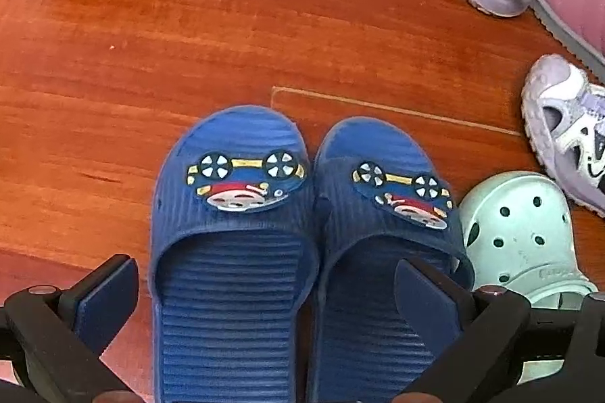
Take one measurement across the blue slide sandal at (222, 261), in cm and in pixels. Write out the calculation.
Real size ≈ 7.7 cm
Edge pixels: (150, 265), (318, 257)
Apparent size = √((318 - 150)² + (265 - 257)²) = 168 px
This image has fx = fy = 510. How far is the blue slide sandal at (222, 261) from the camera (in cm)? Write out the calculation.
Distance = focal length · real size / apparent size = 510 · 7.7 / 168 = 23.4 cm
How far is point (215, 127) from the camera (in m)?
0.28
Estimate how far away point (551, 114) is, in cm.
30.8
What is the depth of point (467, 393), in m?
0.06
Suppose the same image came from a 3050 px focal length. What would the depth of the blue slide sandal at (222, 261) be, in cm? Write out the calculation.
Distance = focal length · real size / apparent size = 3050 · 7.7 / 168 = 139.8 cm
